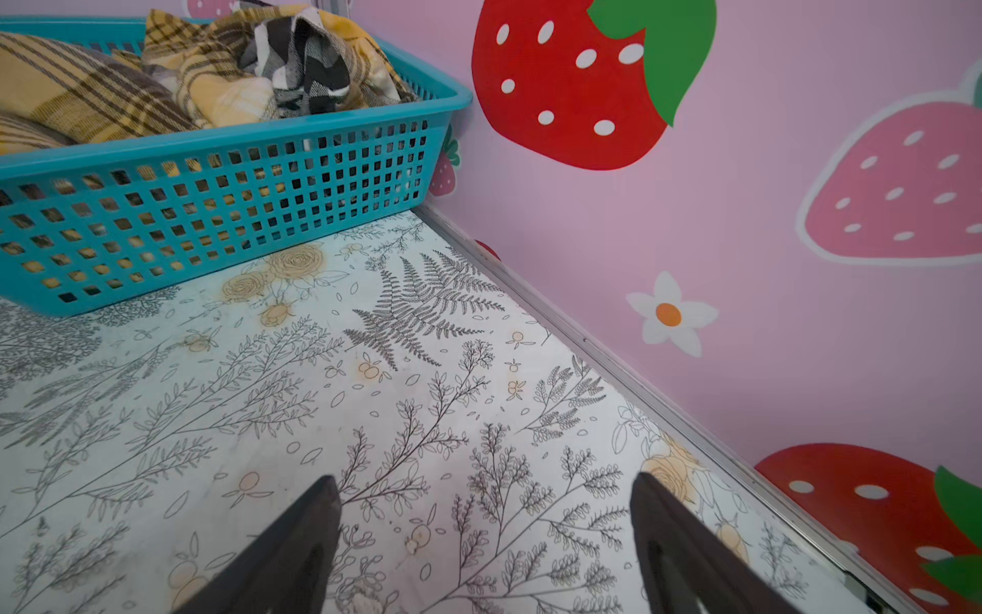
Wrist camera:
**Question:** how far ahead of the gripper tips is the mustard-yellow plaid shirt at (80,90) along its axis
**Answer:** 17.3 centimetres

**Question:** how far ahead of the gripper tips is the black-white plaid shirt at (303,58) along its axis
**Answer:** 21.9 centimetres

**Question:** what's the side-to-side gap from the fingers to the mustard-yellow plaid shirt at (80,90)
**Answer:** left by 23.5 centimetres

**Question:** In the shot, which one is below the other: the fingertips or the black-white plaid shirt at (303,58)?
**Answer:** the fingertips

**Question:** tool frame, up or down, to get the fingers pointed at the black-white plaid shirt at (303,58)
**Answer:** up

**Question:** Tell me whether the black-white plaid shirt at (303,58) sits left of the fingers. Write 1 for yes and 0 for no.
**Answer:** 1

